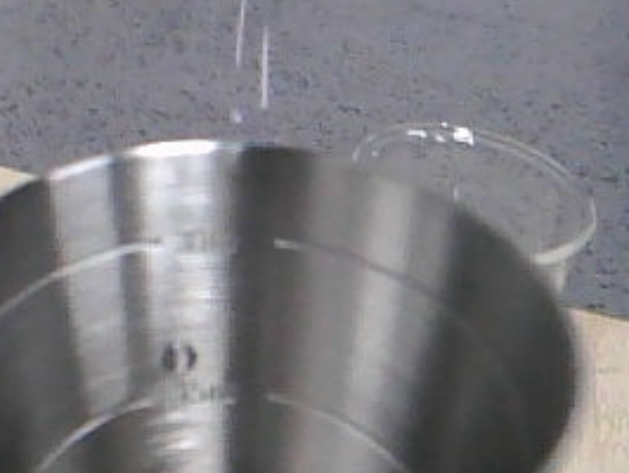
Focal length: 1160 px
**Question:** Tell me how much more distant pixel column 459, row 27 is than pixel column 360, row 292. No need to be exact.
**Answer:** 41 cm.

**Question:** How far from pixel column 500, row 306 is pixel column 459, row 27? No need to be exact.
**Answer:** 43 cm.

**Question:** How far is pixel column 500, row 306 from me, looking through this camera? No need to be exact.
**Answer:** 9 cm.

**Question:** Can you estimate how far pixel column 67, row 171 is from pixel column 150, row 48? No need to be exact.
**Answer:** 36 cm.

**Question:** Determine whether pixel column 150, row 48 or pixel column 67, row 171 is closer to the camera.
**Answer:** Pixel column 67, row 171.

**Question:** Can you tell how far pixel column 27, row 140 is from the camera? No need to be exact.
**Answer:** 38 cm.

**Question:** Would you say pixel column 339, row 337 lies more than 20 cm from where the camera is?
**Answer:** No.

